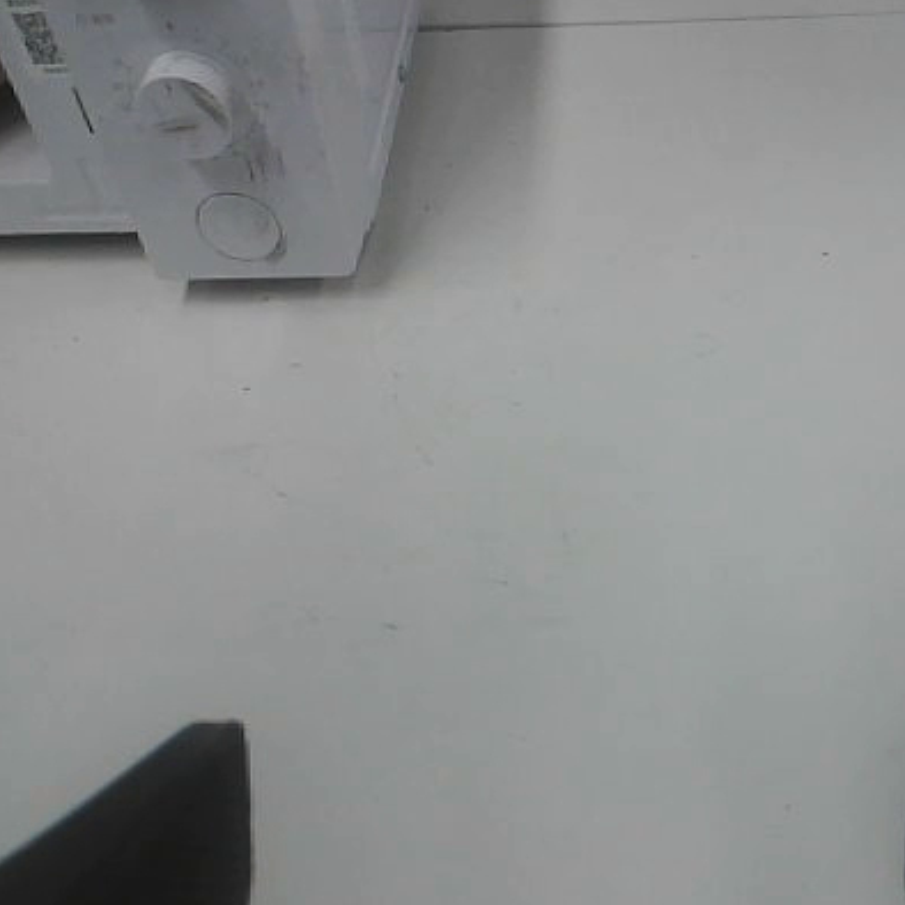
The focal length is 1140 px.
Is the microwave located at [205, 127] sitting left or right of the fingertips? left
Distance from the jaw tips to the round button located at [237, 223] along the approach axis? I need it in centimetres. approximately 41.1 centimetres
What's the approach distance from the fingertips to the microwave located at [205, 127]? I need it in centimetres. approximately 36.7 centimetres
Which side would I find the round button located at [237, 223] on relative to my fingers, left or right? left
